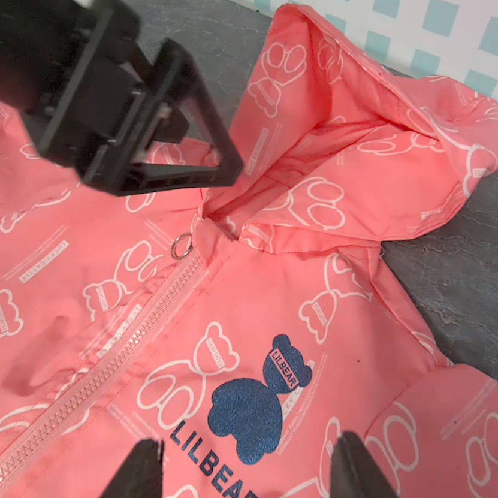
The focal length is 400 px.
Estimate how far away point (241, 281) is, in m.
0.291
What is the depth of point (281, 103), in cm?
34.3
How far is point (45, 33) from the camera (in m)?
0.173
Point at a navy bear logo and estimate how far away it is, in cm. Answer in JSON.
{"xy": [247, 416], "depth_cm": 24.4}
